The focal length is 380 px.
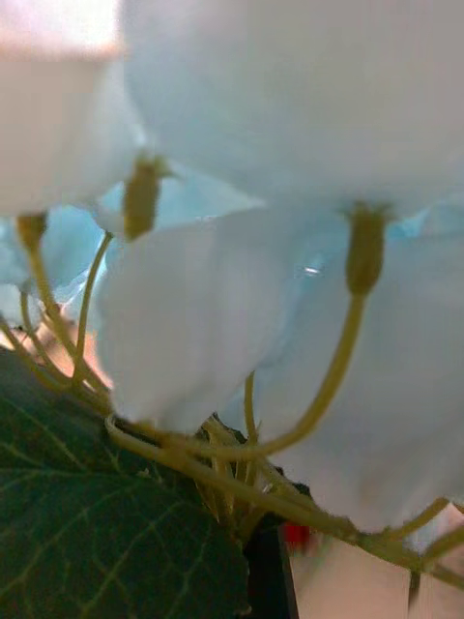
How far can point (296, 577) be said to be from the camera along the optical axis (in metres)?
0.37

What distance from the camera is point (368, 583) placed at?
35.2 centimetres

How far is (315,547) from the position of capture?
1.260 feet

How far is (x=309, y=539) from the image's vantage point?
15.38 inches

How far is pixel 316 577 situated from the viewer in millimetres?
369

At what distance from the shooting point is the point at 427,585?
33.8 cm

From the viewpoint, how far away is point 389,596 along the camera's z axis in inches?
13.46
